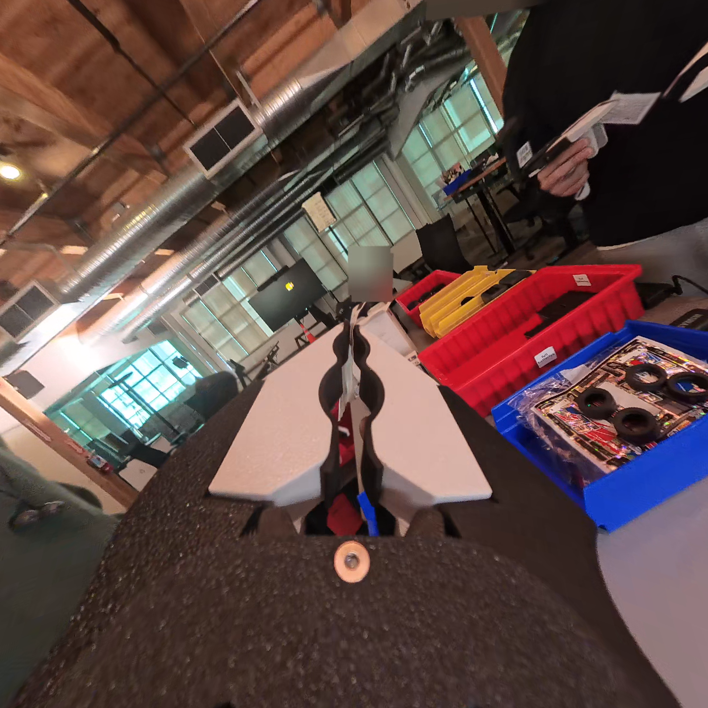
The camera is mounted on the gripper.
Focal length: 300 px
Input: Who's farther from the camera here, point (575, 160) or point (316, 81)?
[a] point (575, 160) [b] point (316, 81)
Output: [b] point (316, 81)
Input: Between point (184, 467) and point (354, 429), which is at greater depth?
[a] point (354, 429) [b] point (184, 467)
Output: [a] point (354, 429)
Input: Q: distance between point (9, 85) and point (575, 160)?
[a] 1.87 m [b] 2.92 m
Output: [b] 2.92 m
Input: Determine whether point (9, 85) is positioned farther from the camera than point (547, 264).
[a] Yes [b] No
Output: [b] No
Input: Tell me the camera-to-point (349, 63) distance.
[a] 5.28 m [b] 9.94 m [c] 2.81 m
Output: [c] 2.81 m
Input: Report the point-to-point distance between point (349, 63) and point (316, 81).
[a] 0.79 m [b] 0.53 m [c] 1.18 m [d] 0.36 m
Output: [d] 0.36 m
